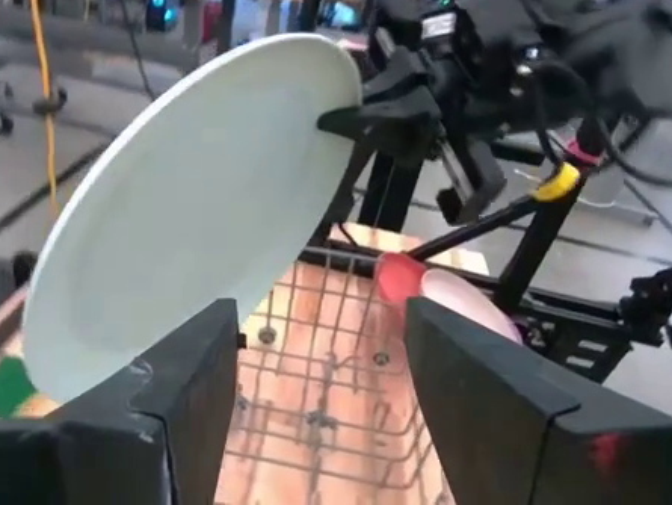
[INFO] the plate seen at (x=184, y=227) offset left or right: Left 6.3 centimeters.
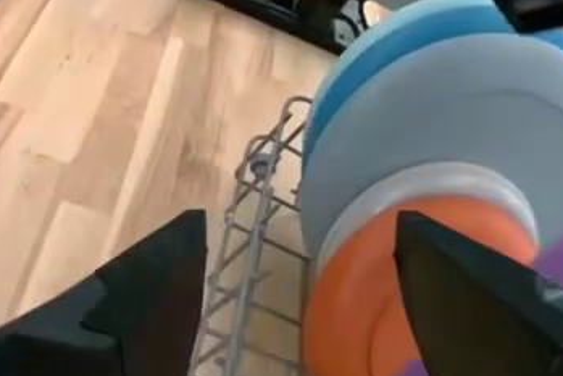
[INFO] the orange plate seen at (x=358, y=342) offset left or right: Right 6.0 centimeters.
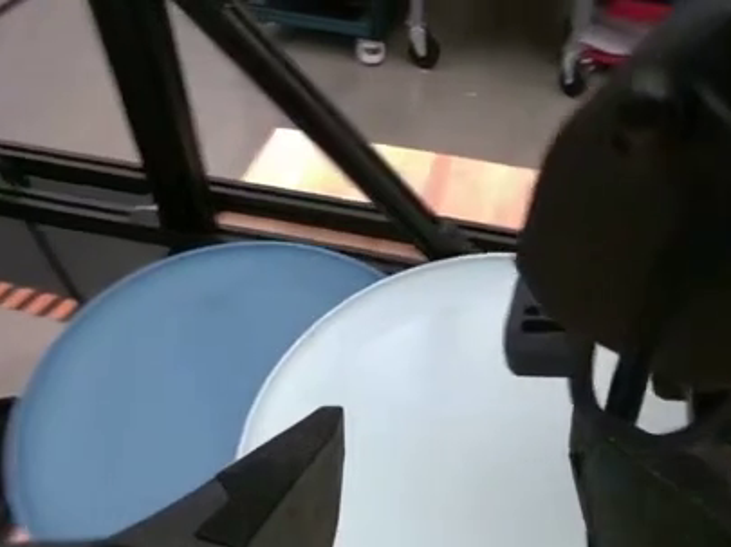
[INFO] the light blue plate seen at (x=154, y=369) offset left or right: Left 18.6 centimeters.
